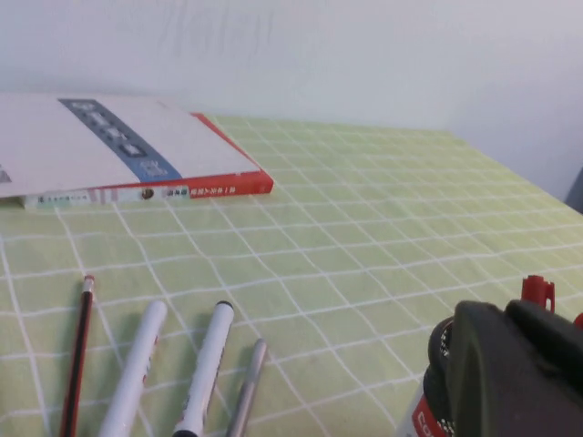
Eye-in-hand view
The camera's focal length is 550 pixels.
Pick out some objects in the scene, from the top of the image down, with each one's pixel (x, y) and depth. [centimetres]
1. white book: [50, 144]; 50.8 cm
2. white marker: [196, 405]; 30.0 cm
3. silver pen: [244, 409]; 31.5 cm
4. dark red pencil: [69, 414]; 28.1 cm
5. white marker: [118, 421]; 28.2 cm

